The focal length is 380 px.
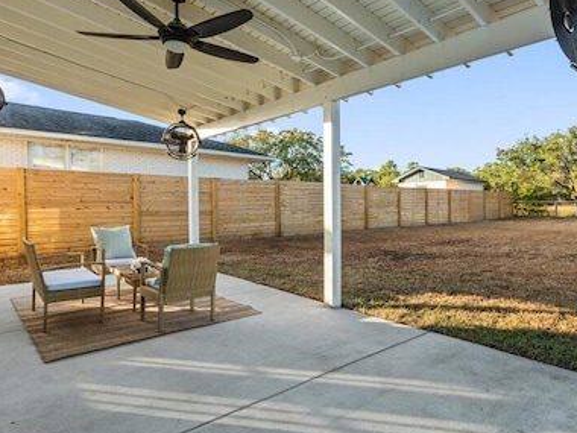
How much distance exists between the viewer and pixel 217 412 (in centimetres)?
266

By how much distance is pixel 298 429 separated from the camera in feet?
7.98

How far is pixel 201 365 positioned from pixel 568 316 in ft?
14.1

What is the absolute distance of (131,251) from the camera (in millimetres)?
6491

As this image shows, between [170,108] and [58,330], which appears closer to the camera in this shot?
[58,330]

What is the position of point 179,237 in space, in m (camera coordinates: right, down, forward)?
(-3.01, 0.59, 11.05)

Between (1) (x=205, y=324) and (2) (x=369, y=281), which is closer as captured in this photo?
(1) (x=205, y=324)

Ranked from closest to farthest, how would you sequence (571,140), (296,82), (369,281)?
(296,82)
(369,281)
(571,140)

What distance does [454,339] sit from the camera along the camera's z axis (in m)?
3.89

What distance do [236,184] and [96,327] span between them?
26.5ft

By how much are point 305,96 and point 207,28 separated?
237 cm

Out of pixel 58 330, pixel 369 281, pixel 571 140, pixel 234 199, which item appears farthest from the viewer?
pixel 571 140

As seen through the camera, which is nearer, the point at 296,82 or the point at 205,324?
the point at 205,324

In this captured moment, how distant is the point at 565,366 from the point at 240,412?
2769 mm

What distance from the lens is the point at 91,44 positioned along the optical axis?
5.02 metres

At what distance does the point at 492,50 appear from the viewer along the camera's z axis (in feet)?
11.3

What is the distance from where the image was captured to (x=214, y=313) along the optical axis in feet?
16.0

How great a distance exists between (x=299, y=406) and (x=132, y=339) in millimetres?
2137

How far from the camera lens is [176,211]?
11.0 m

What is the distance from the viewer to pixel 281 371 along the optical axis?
3.27m

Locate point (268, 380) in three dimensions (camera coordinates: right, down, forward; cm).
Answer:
(-15, 131, 312)

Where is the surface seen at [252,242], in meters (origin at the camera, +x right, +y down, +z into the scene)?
(-1.06, 0.79, 12.04)

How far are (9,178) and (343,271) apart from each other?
24.7 ft
